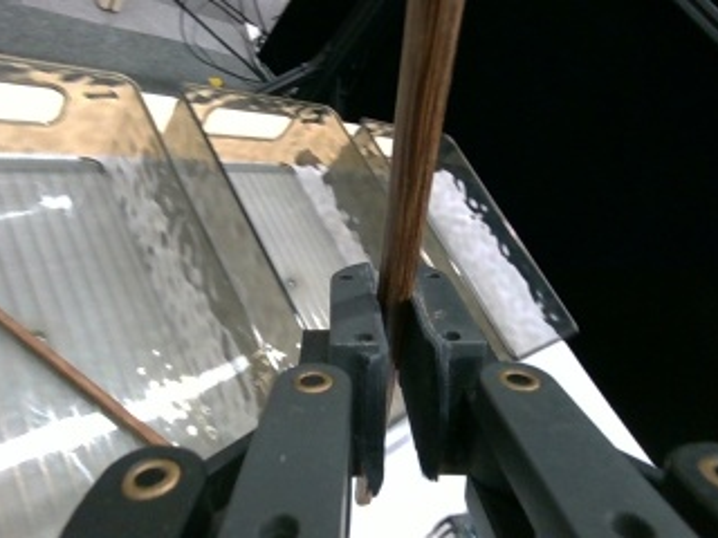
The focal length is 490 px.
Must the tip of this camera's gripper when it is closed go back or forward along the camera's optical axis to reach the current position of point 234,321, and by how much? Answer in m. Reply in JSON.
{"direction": "forward", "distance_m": 0.146}

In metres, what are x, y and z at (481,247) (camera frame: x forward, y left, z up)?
(0.556, -0.138, 0.024)

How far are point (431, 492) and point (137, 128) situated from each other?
32.6 centimetres

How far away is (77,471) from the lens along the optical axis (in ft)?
0.76

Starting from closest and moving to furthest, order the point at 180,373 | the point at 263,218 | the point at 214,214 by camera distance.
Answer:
the point at 180,373
the point at 214,214
the point at 263,218

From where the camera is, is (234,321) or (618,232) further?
(618,232)

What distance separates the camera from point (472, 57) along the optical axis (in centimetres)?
130.1

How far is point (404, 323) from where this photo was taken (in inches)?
3.83

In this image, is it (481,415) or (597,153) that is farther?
(597,153)

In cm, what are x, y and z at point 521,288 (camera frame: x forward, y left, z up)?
(52.8, -17.4, -2.1)

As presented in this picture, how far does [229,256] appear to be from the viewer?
30.9cm

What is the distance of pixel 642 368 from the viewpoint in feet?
3.81

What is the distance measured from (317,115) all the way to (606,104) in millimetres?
940

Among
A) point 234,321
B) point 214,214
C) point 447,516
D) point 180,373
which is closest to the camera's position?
point 234,321

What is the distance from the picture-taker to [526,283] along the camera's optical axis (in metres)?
0.52

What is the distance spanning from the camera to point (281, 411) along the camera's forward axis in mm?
64

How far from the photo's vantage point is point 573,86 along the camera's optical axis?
1.15m

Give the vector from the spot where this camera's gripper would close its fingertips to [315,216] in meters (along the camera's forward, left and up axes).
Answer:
(0.349, 0.048, 0.058)

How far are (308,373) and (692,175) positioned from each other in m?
1.23

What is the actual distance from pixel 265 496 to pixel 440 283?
60mm

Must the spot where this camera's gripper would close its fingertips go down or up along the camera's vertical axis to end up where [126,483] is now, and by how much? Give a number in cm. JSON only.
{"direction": "down", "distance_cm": 1.7}

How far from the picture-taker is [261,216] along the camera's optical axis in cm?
41.4

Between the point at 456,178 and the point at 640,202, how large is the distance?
750mm

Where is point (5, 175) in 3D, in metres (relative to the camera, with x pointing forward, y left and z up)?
(0.292, 0.218, 0.058)

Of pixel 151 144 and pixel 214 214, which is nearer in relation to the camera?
pixel 151 144

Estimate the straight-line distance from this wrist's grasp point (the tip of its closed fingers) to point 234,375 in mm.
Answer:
178

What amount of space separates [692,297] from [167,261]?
1.16 meters
